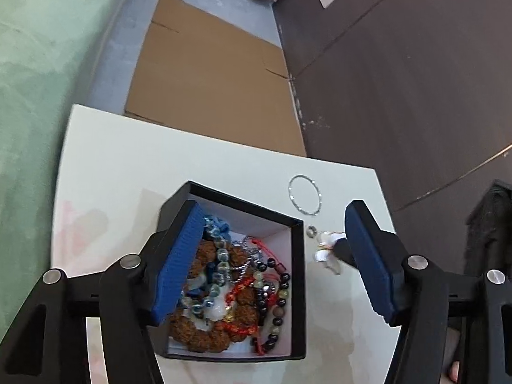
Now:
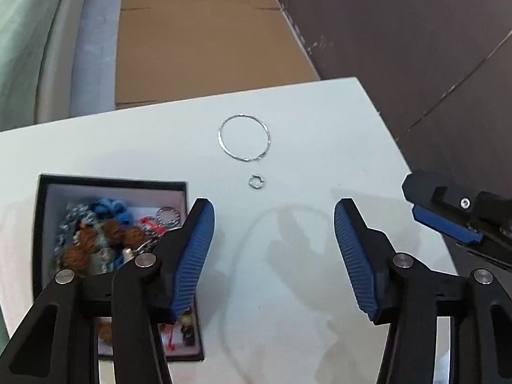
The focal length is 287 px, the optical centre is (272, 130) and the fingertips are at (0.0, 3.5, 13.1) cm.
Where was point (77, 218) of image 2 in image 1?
[204, 229]
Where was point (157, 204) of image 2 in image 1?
[246, 232]
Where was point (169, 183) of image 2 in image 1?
[286, 217]
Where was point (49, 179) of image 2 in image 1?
[194, 189]
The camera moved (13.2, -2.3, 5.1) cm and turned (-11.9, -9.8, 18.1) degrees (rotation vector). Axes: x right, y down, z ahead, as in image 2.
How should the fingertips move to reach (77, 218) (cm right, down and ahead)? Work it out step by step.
In image 1: (204, 229)
Lens distortion: too large to triangulate
Depth ≈ 16.0 cm
Right of the camera ≈ -13.7 cm
Down from the camera ≈ 6.2 cm
From the fingertips = (right, down, depth) - fingertips = (-13.7, 6.2, 16.0) - (0.0, 3.5, 13.1) = (-13.7, 2.7, 2.9) cm
Between the fingers? no
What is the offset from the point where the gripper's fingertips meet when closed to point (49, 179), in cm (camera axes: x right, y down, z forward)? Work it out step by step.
In image 1: (194, 189)
Lens distortion: too large to triangulate
Depth ≈ 14.0 cm
Right of the camera ≈ -14.2 cm
Down from the camera ≈ 3.2 cm
From the fingertips = (right, down, depth) - fingertips = (-14.2, 3.2, 14.0) - (0.0, 3.5, 13.1) = (-14.2, -0.3, 0.9) cm
Between the fingers? no
